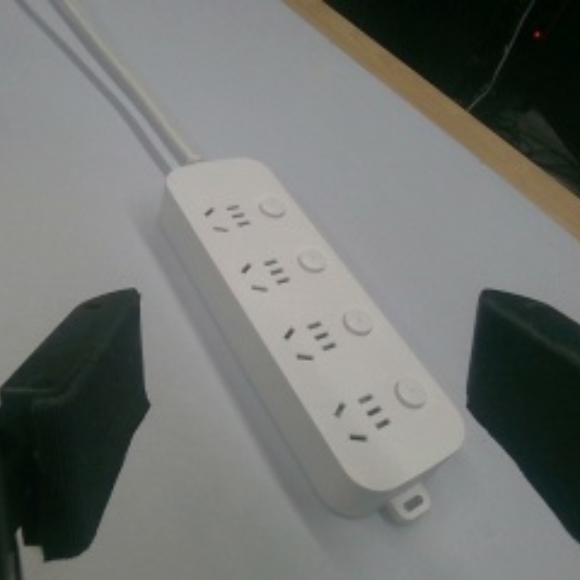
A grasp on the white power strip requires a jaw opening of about 72mm.
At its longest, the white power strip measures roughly 212mm.
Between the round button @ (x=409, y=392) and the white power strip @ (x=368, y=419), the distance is 26mm.
